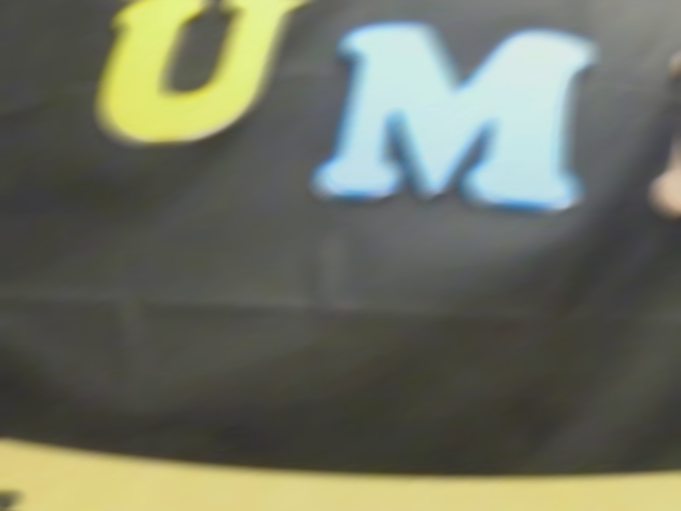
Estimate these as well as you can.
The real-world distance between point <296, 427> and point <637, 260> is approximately 67.6cm.
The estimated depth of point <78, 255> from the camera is 97.2cm.
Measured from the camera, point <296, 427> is 89.5cm away.
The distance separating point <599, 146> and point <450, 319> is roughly 41.4cm.
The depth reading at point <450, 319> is 84.2cm.
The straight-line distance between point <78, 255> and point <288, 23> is 60.2cm.
